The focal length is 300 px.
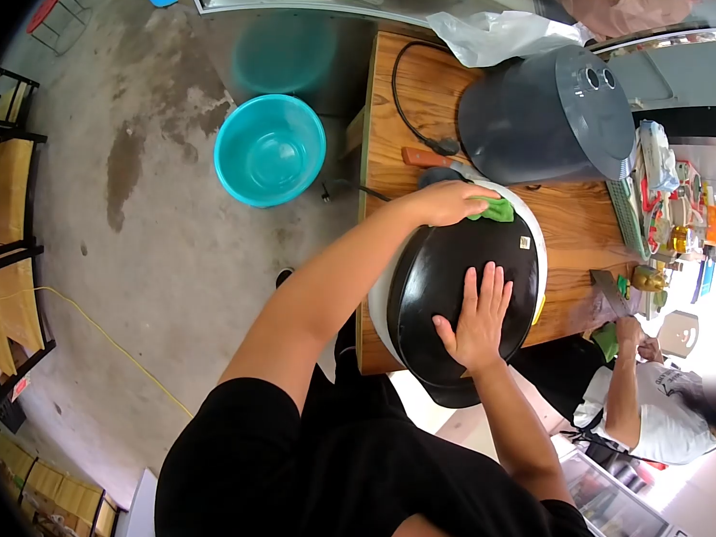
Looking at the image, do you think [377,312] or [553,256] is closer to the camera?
[377,312]

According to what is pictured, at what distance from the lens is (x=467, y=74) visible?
486mm

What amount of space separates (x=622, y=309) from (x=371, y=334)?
0.771 meters

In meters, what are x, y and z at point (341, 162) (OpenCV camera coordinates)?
(-0.076, -0.435, 1.160)

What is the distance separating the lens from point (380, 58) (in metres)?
0.453

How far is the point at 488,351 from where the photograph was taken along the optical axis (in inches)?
15.81

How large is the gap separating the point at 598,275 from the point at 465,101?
2.151ft

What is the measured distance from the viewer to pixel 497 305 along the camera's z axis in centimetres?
41.3

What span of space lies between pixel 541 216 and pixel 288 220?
0.932m

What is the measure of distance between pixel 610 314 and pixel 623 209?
0.390 m

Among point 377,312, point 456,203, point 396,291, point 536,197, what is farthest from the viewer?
point 536,197

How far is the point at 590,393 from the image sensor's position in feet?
1.918

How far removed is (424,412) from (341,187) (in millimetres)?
987

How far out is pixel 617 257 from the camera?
0.700m

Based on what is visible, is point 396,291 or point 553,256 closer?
point 396,291

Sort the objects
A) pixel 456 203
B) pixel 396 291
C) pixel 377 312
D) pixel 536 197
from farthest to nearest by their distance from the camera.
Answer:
1. pixel 536 197
2. pixel 377 312
3. pixel 396 291
4. pixel 456 203

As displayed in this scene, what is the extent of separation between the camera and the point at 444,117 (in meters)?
0.503

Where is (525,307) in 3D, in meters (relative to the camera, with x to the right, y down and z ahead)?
(0.378, 0.091, 0.589)

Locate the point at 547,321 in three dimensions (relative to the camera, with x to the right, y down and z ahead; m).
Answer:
(0.499, 0.145, 0.659)

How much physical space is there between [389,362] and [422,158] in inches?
15.39

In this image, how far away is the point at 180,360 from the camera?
1.320 metres

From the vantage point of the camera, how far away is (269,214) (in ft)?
3.727

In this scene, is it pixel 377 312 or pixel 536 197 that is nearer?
pixel 377 312
